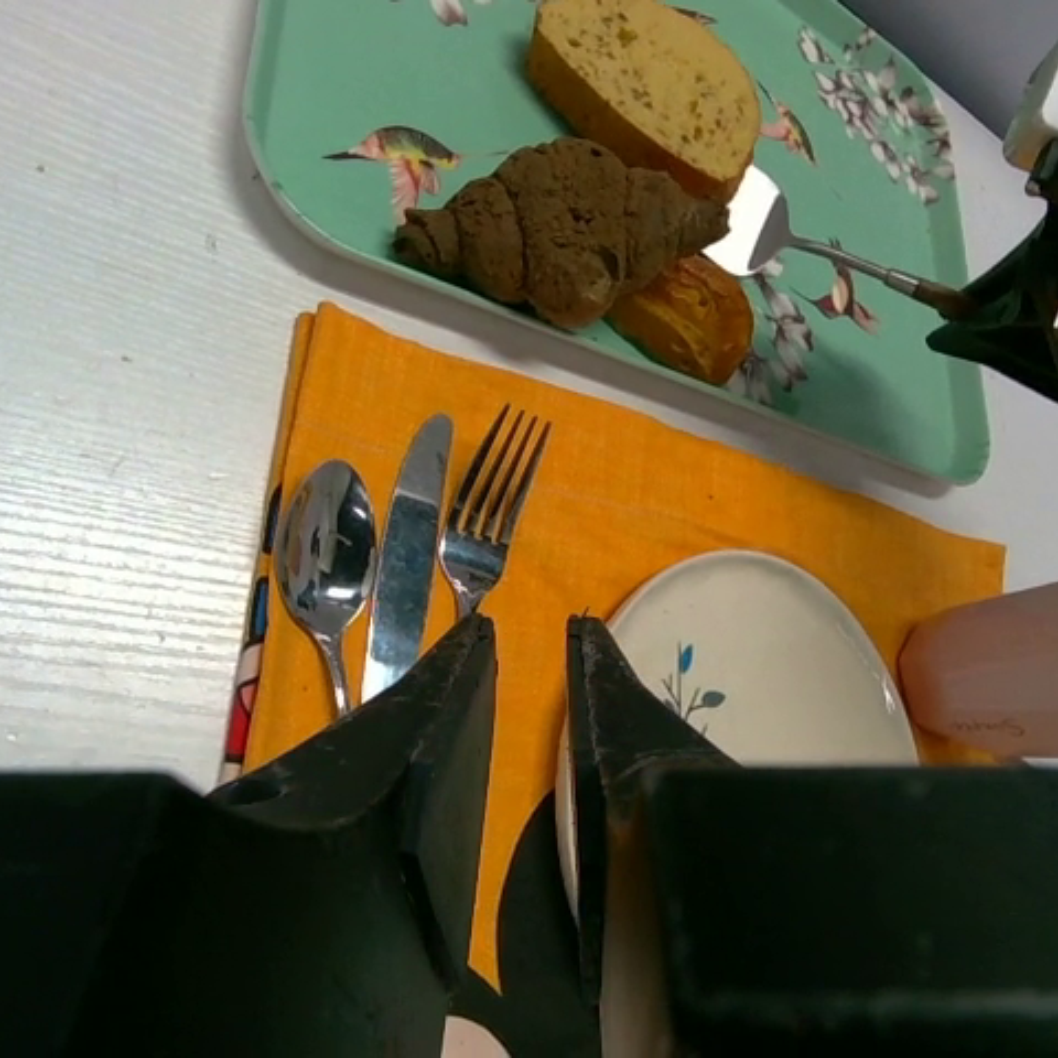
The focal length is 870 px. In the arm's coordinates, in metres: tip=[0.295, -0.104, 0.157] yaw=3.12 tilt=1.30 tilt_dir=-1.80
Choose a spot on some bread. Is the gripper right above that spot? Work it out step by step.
Bread: at (644, 84)
Going straight down, the gripper lands at: (267, 718)
Error right in the picture ≈ 0.122 m
Error up in the picture ≈ 0.287 m
Picture right, in the arm's axes = (cos(yaw), sin(yaw)) = (cos(3.12), sin(3.12)) = (-1.000, 0.022)
Picture up, in the arm's axes = (-sin(yaw), cos(yaw)) = (-0.022, -1.000)
Move = error right * picture right + error up * picture up = 0.122 * (-1.000, 0.022) + 0.287 * (-0.022, -1.000) = (-0.128, -0.284) m
New position = tip + move = (0.295, -0.104) + (-0.128, -0.284) = (0.167, -0.388) m
Length of the move = sqrt((-0.128)^2 + (-0.284)^2) = 0.312 m
Lined up (within 0.02 m)? 0.312 >= 0.02, so no
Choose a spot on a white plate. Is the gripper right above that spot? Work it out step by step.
White plate: at (754, 662)
Going straight down, the gripper lands at: (267, 718)
Error right in the picture ≈ 0.204 m
Error up in the picture ≈ 0.041 m
Picture right, in the arm's axes = (cos(yaw), sin(yaw)) = (cos(3.12), sin(3.12)) = (-1.000, 0.022)
Picture up, in the arm's axes = (-sin(yaw), cos(yaw)) = (-0.022, -1.000)
Move = error right * picture right + error up * picture up = 0.204 * (-1.000, 0.022) + 0.041 * (-0.022, -1.000) = (-0.205, -0.037) m
New position = tip + move = (0.295, -0.104) + (-0.205, -0.037) = (0.090, -0.141) m
Length of the move = sqrt((-0.205)^2 + (-0.037)^2) = 0.208 m
Lined up (within 0.02 m)? 0.208 >= 0.02, so no
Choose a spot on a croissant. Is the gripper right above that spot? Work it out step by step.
Croissant: at (556, 221)
Going straight down, the gripper lands at: (267, 718)
Error right in the picture ≈ 0.066 m
Error up in the picture ≈ 0.176 m
Picture right, in the arm's axes = (cos(yaw), sin(yaw)) = (cos(3.12), sin(3.12)) = (-1.000, 0.022)
Picture up, in the arm's axes = (-sin(yaw), cos(yaw)) = (-0.022, -1.000)
Move = error right * picture right + error up * picture up = 0.066 * (-1.000, 0.022) + 0.176 * (-0.022, -1.000) = (-0.070, -0.175) m
New position = tip + move = (0.295, -0.104) + (-0.070, -0.175) = (0.225, -0.279) m
Length of the move = sqrt((-0.070)^2 + (-0.175)^2) = 0.188 m
Lined up (within 0.02 m)? 0.188 >= 0.02, so no
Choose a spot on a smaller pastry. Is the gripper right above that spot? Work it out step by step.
Smaller pastry: at (684, 316)
Going straight down, the gripper lands at: (267, 718)
Error right in the picture ≈ 0.148 m
Error up in the picture ≈ 0.180 m
Picture right, in the arm's axes = (cos(yaw), sin(yaw)) = (cos(3.12), sin(3.12)) = (-1.000, 0.022)
Picture up, in the arm's axes = (-sin(yaw), cos(yaw)) = (-0.022, -1.000)
Move = error right * picture right + error up * picture up = 0.148 * (-1.000, 0.022) + 0.180 * (-0.022, -1.000) = (-0.152, -0.177) m
New position = tip + move = (0.295, -0.104) + (-0.152, -0.177) = (0.143, -0.281) m
Length of the move = sqrt((-0.152)^2 + (-0.177)^2) = 0.233 m
Lined up (within 0.02 m)? 0.233 >= 0.02, so no
